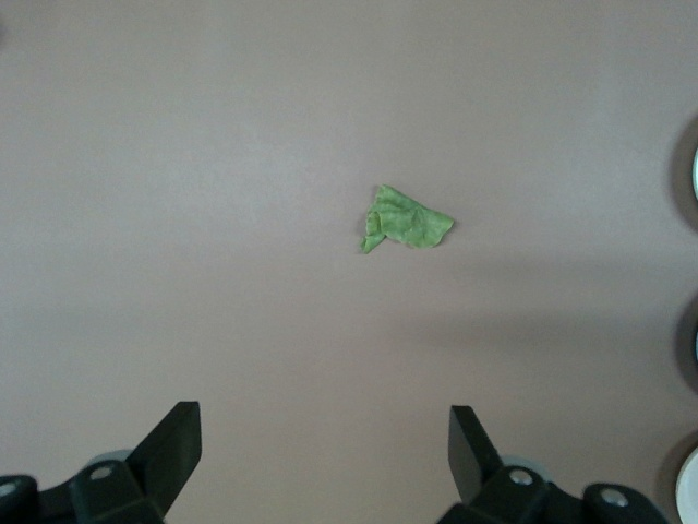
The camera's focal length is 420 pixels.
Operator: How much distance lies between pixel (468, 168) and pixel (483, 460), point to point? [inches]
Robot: approximately 19.6 in
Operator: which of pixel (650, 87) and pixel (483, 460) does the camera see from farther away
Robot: pixel (650, 87)
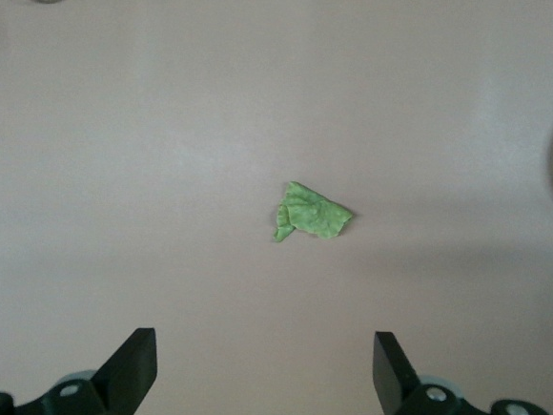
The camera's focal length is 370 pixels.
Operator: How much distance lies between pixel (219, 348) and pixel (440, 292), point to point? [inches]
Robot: approximately 14.2 in
